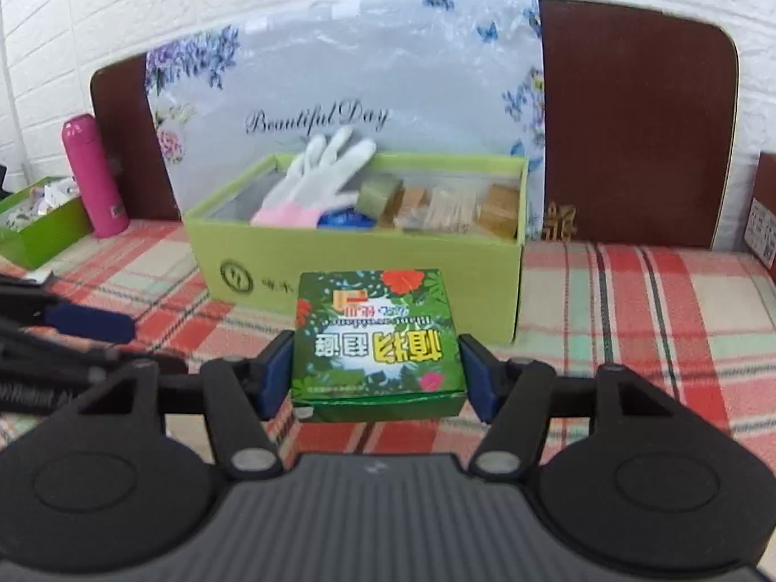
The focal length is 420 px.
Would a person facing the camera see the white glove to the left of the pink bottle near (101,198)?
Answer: Yes
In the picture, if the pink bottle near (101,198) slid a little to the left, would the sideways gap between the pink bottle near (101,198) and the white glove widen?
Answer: Yes
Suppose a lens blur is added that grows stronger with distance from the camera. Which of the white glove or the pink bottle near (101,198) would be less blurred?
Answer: The white glove
